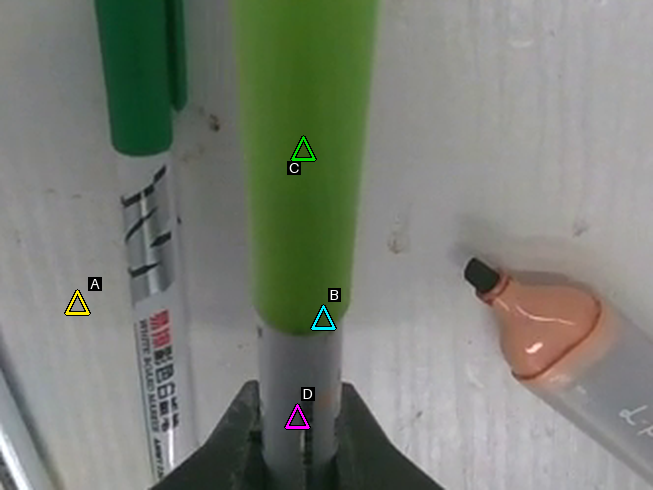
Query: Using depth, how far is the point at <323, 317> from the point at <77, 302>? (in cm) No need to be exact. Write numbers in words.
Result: Nine centimetres
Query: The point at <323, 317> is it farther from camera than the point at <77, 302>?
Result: No
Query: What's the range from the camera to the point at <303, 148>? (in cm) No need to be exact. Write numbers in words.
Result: Seven centimetres
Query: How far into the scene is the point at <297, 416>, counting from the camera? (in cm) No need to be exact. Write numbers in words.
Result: Nine centimetres
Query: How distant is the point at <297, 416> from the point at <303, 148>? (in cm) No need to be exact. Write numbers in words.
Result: Four centimetres
